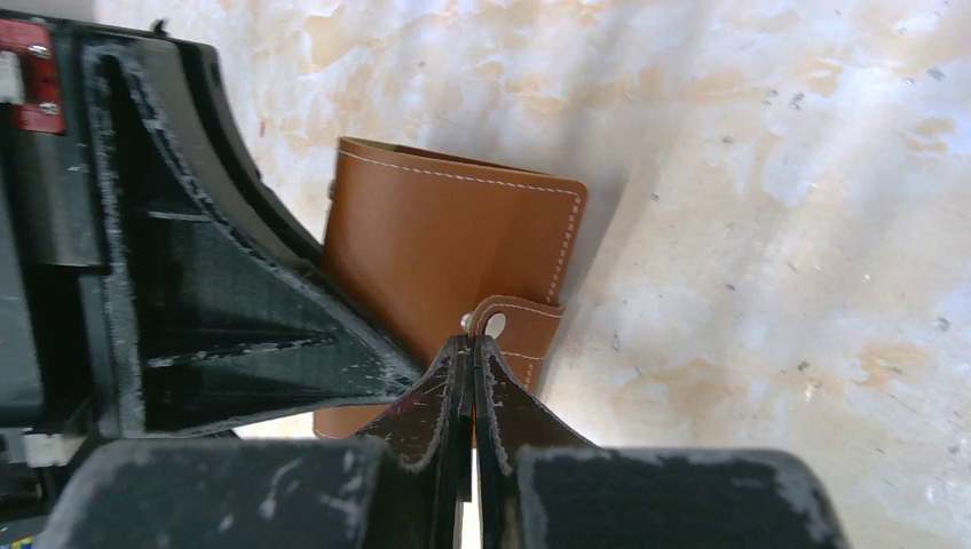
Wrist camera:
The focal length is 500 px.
How far should the hand move laterally to line up with the leather cover seen at (450, 239)?
Answer:
0.006 m left
0.0095 m forward along the gripper axis — would that still leave it short of the leather cover seen at (450, 239)?
A) No
B) Yes
Answer:
B
